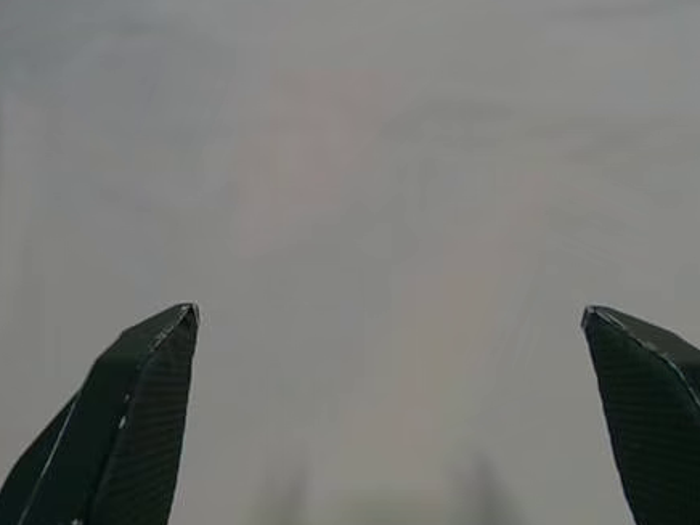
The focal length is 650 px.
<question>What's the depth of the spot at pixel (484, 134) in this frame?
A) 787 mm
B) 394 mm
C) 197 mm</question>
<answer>B</answer>
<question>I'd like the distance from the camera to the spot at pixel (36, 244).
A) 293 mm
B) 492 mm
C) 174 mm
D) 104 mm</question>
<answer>B</answer>
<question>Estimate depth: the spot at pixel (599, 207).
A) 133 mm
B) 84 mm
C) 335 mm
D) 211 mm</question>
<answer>C</answer>
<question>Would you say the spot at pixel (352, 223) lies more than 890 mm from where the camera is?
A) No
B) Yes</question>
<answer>A</answer>
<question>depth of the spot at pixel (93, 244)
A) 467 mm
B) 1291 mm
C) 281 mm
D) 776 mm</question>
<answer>A</answer>
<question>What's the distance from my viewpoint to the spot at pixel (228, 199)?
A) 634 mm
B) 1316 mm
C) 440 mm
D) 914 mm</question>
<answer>C</answer>
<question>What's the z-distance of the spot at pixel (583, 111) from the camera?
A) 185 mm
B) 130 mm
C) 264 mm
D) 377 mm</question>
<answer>D</answer>
